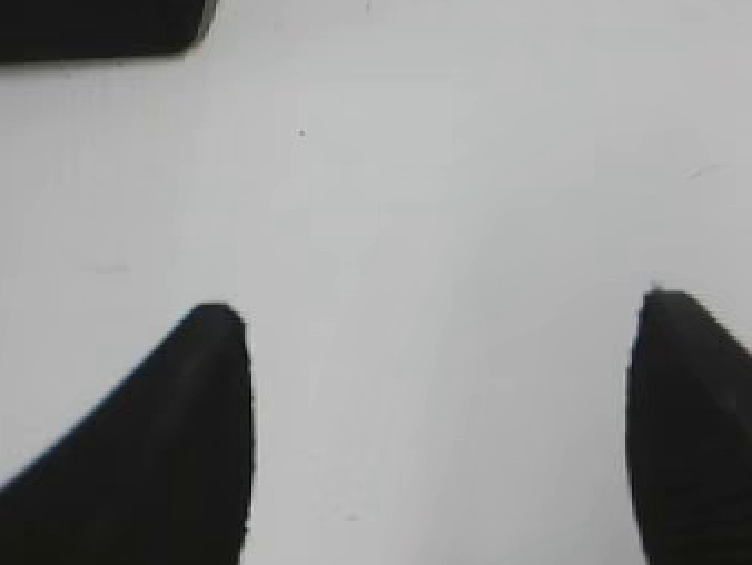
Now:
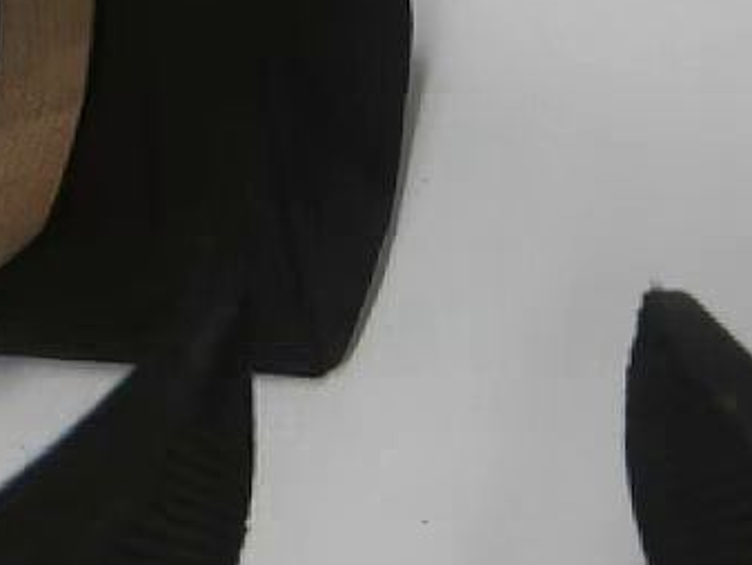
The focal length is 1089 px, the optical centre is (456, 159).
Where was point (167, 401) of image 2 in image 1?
on the gripper
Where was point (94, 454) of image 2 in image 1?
on the gripper
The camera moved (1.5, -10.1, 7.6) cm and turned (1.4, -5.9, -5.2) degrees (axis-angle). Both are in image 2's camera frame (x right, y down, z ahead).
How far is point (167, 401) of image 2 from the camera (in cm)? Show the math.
In image 1: it moves with the camera, so can't triangulate
Depth by eye: about 9.3 cm
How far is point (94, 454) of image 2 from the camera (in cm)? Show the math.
In image 1: it moves with the camera, so can't triangulate
Depth by eye: about 8.6 cm
